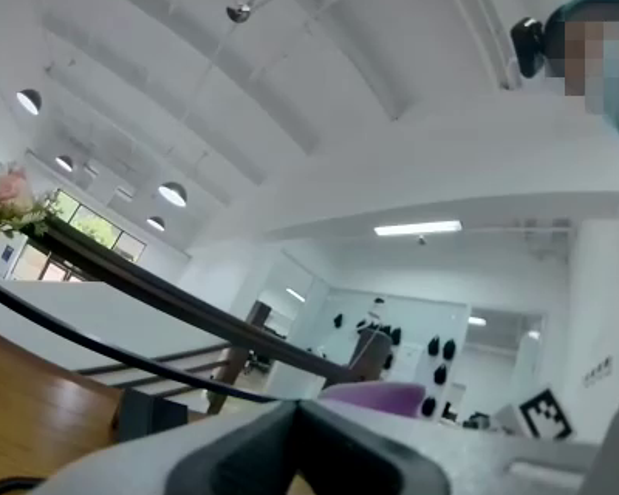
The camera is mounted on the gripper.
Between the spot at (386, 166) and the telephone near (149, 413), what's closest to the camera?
the telephone near (149, 413)
